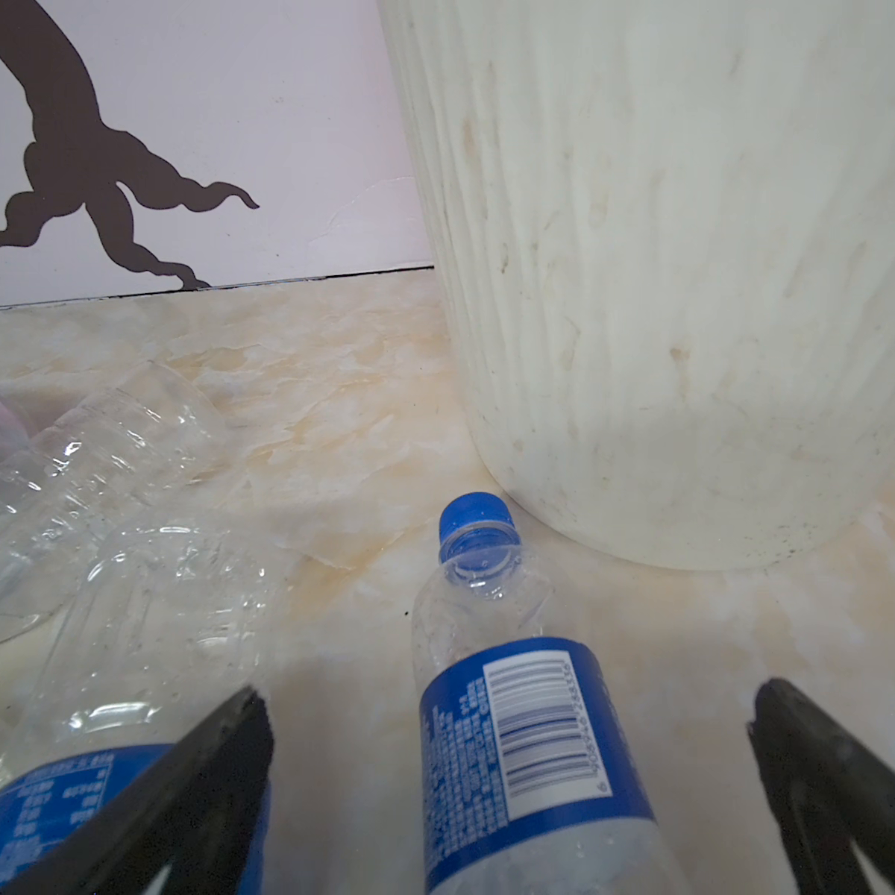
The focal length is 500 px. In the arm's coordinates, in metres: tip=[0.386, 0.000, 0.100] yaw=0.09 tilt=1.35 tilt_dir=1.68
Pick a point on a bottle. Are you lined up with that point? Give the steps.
Bottle: at (538, 806)
Where the gripper would land if lowered straight down: (524, 786)
Gap right in the picture ≈ 0.004 m
Gap up in the picture ≈ -0.004 m
Picture right, in the arm's axes = (cos(yaw), sin(yaw)) = (cos(0.09), sin(0.09)) = (0.996, 0.090)
Picture up, in the arm's axes = (-sin(yaw), cos(yaw)) = (-0.090, 0.996)
Move = gap right × picture right + gap up × picture up = 0.004 × (0.996, 0.090) + (-0.004) × (-0.090, 0.996) = (0.004, -0.004) m
Target = tip + move = (0.386, 0.000) + (0.004, -0.004) = (0.390, -0.004) m
Distance to move = √(0.004² + (-0.004)²) = 0.006 m
Lined up (within 0.02 m)? 0.006 < 0.02, so yes
